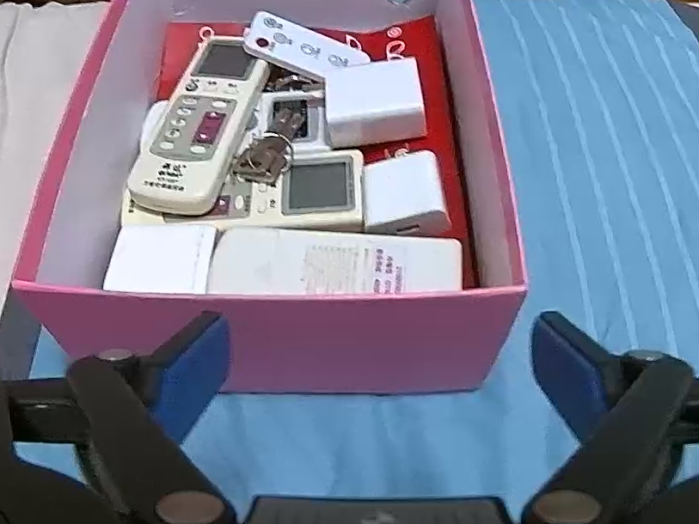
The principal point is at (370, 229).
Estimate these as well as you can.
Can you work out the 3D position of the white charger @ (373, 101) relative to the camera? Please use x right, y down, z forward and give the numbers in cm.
[0.1, -4.0, 36.9]
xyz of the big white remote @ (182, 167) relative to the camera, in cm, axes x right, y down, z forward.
[-10.5, -0.2, 34.6]
